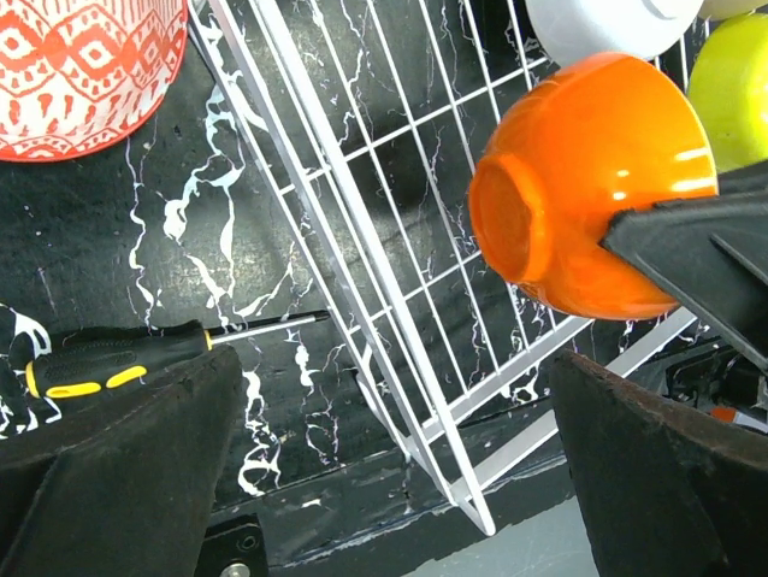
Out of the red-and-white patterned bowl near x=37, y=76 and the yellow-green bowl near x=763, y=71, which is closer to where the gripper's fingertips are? The red-and-white patterned bowl
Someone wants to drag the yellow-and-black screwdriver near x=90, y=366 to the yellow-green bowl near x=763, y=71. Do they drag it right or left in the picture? Right
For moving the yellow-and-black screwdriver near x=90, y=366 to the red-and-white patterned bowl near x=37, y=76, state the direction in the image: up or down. Up
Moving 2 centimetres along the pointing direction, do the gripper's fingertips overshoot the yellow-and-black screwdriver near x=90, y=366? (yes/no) No
